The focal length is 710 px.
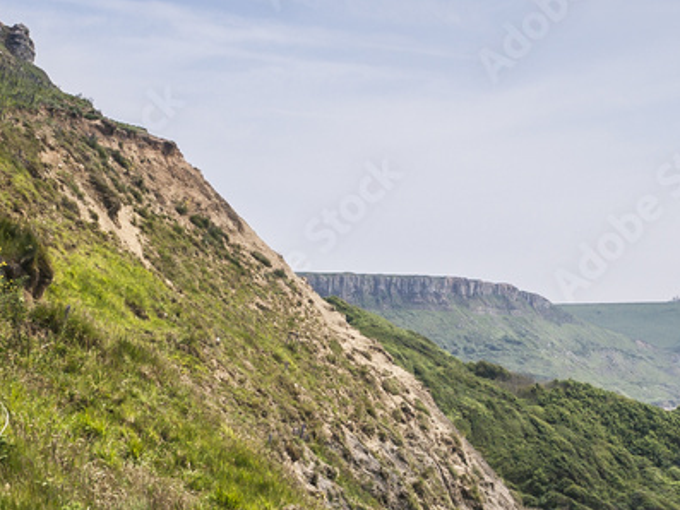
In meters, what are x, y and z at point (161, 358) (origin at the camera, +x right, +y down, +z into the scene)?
(-4.32, 2.67, 19.20)

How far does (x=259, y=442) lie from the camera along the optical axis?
20.2 meters

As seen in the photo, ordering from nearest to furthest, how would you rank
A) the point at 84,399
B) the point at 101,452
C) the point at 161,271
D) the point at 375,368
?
the point at 101,452
the point at 84,399
the point at 161,271
the point at 375,368

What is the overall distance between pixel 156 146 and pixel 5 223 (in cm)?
4267

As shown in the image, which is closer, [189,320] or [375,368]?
[189,320]

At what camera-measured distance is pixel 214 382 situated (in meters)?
25.6

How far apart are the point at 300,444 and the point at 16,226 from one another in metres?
13.7

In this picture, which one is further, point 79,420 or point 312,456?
point 312,456

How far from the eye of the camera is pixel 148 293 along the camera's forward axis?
3320cm

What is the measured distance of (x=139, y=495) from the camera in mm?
8448

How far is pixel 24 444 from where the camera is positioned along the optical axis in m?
9.01

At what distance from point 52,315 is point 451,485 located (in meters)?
33.8

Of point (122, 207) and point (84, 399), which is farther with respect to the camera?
point (122, 207)

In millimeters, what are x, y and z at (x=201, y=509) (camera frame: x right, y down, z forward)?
(-1562, 3058, 8921)

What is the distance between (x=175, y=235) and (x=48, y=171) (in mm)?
9956

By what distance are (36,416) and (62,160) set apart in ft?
120

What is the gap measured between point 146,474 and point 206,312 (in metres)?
28.6

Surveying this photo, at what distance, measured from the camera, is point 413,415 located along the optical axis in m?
47.5

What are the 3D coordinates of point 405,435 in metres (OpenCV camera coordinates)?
(4.34, 11.24, 43.85)

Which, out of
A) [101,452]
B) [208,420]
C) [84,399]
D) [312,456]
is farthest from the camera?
[312,456]

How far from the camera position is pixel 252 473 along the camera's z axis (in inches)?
517

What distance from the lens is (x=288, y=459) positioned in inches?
922

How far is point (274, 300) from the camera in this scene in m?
49.9
